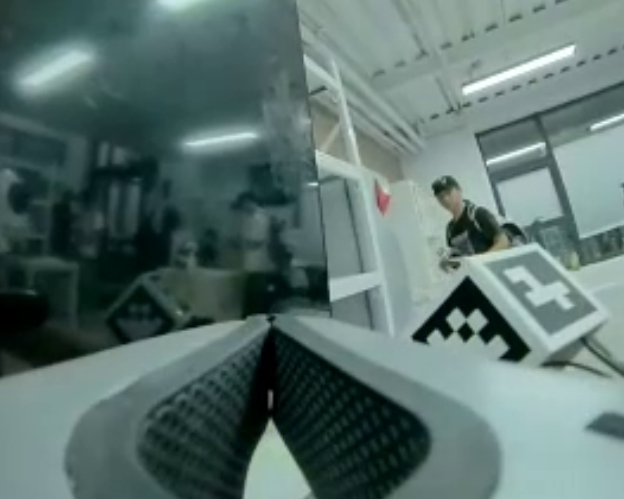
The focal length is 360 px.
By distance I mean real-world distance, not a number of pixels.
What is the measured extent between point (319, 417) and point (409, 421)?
33 millimetres

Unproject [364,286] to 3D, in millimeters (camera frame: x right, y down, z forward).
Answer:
(198, 142, 1408)

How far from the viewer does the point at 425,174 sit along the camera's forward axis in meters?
4.912

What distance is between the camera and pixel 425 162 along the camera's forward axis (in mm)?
4902

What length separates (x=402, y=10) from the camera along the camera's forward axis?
7.667 ft

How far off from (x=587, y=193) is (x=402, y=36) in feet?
11.375

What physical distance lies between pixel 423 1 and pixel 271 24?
2705 millimetres

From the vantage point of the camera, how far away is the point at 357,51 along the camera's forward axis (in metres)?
2.794

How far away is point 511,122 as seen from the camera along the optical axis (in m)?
4.534

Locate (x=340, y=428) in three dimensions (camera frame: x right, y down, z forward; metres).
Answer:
(0.008, 0.047, 0.095)

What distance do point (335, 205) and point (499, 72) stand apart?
264.8cm

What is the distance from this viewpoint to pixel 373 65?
3.102 metres

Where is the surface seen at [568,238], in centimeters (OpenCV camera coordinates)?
(332.5, 3.7, 433.3)

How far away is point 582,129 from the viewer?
13.726 ft

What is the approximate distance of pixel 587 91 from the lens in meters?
3.971

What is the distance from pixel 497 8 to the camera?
246.6 centimetres
